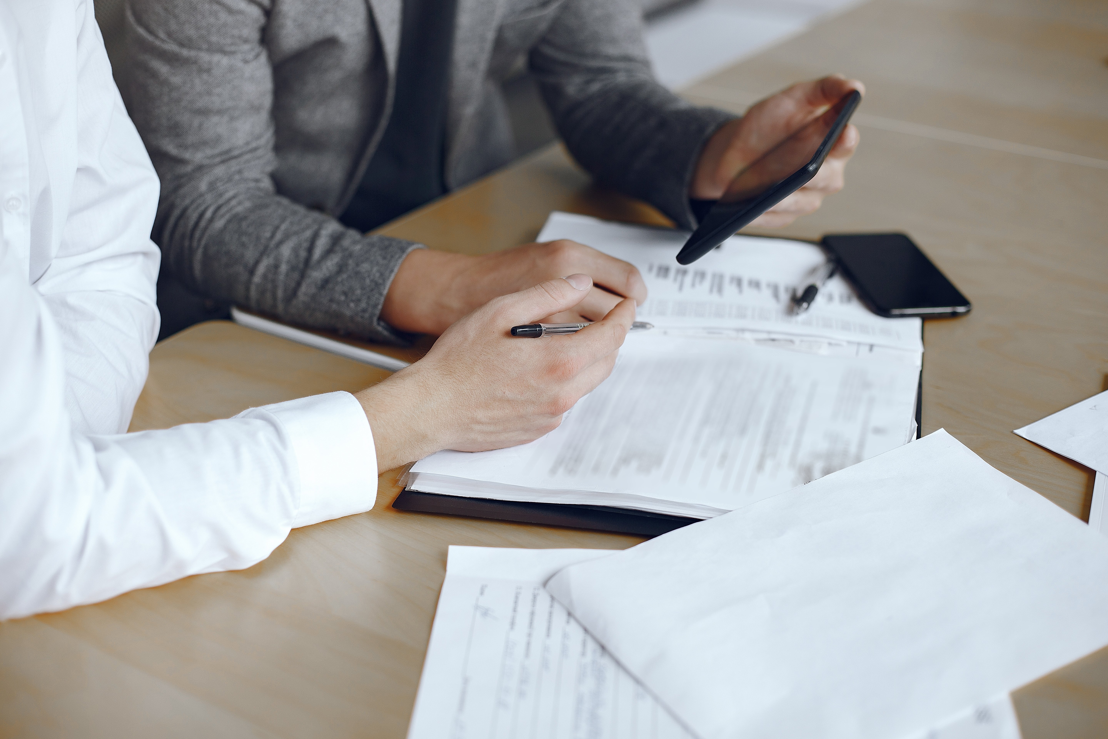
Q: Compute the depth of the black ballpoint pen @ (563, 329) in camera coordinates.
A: approximately 25.9 inches
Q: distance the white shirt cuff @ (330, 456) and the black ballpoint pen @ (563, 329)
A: approximately 6.4 inches
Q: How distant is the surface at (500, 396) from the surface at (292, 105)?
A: approximately 17.3 inches
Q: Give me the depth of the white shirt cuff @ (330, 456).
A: approximately 23.4 inches
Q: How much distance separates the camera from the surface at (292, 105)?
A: approximately 36.9 inches
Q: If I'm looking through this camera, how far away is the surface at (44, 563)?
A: approximately 20.9 inches
